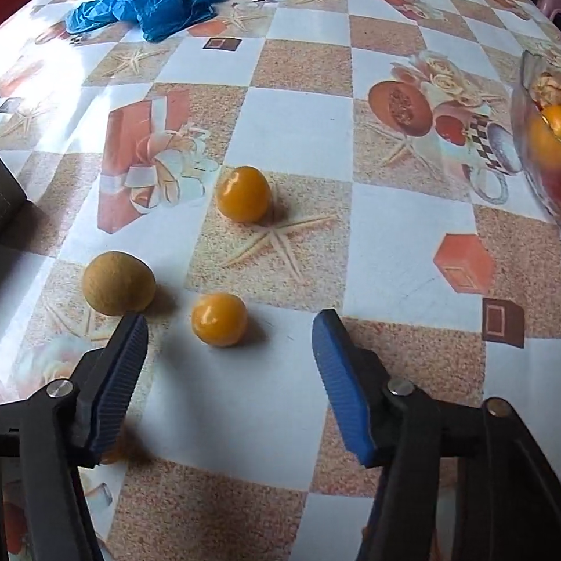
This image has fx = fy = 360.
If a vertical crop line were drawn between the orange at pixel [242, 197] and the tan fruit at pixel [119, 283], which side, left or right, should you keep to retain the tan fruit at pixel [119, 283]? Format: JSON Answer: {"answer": "left"}
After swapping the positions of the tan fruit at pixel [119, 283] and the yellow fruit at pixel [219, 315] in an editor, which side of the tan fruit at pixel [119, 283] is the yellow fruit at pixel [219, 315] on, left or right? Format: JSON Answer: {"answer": "left"}
